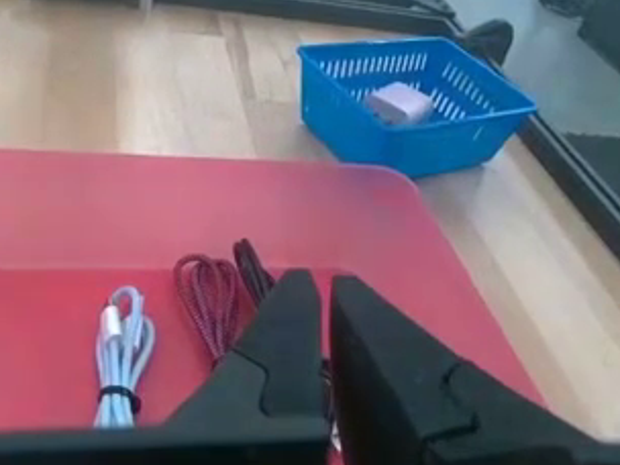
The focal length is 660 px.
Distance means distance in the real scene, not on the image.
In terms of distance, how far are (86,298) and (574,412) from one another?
0.257m

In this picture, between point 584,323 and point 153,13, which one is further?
point 153,13

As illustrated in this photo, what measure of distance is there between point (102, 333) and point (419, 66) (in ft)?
1.231

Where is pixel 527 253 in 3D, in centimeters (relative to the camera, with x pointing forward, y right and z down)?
(45.0, 14.4, 1.4)

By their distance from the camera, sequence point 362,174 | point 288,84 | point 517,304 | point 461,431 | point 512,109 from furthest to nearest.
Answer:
point 288,84 > point 512,109 > point 517,304 > point 362,174 > point 461,431

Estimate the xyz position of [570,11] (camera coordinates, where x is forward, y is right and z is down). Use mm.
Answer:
(3769, 1464, -1252)

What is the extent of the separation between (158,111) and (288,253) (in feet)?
0.561

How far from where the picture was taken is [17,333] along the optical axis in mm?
301

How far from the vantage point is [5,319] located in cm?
30.5

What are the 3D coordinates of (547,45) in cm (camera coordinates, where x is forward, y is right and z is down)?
(342.2, 121.3, -95.8)

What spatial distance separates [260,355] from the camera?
76 millimetres

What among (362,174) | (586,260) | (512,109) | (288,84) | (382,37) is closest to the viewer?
(362,174)

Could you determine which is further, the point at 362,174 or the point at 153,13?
the point at 153,13

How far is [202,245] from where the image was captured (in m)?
0.354

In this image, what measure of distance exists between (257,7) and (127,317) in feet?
1.405

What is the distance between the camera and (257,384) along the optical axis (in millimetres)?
70

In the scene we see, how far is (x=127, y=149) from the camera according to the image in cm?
42.8

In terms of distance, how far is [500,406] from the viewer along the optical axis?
0.226 ft

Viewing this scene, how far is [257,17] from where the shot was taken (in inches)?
25.13

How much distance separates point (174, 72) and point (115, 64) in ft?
0.152

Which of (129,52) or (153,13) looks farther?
(153,13)

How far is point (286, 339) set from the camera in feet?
0.267

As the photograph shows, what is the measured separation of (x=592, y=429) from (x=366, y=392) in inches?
12.28
